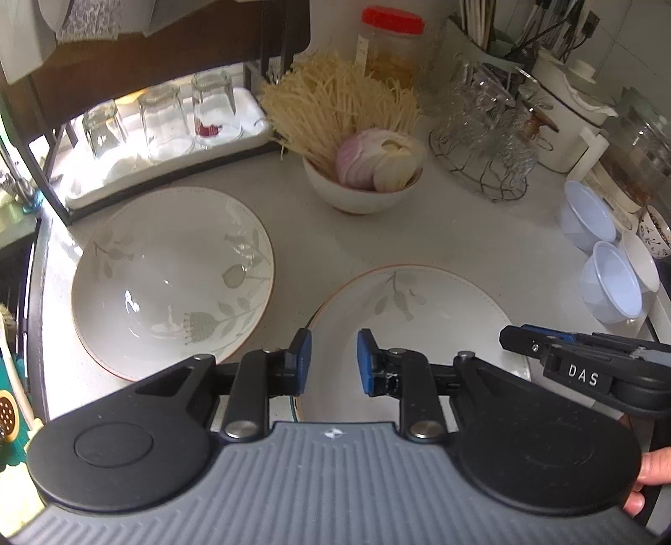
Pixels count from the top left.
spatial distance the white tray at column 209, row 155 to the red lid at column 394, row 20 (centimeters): 30.7
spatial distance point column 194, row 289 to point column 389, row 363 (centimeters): 20.7
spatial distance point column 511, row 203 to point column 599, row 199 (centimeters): 22.8
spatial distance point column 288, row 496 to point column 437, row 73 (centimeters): 57.7
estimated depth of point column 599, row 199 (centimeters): 40.8
